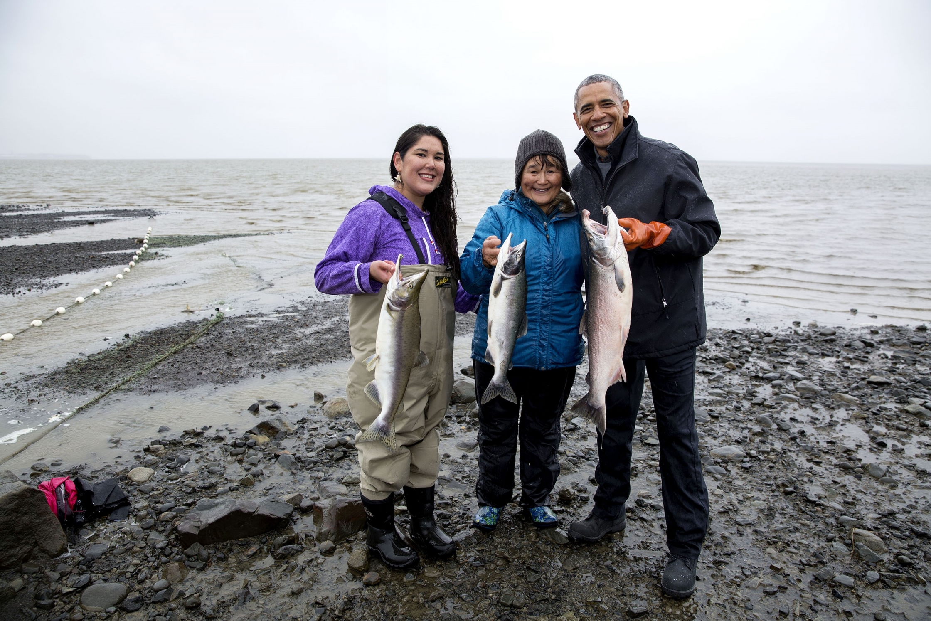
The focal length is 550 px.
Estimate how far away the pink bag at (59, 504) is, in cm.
397.7
